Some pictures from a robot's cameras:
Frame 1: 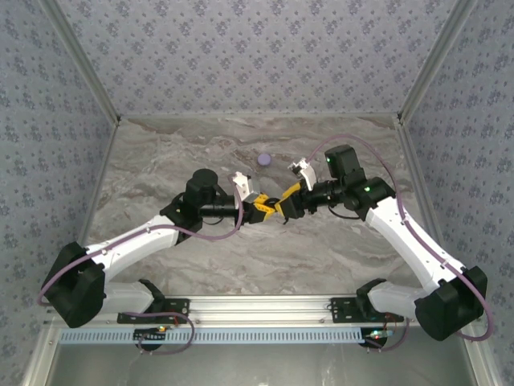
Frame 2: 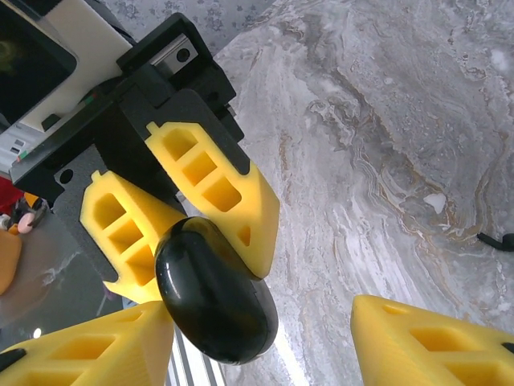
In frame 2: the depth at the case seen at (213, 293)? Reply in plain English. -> It's roughly 8.5 cm from the lens.
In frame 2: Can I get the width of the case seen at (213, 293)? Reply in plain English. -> I'd say 2.6 cm.
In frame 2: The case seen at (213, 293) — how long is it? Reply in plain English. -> Around 4.5 cm, longest side.
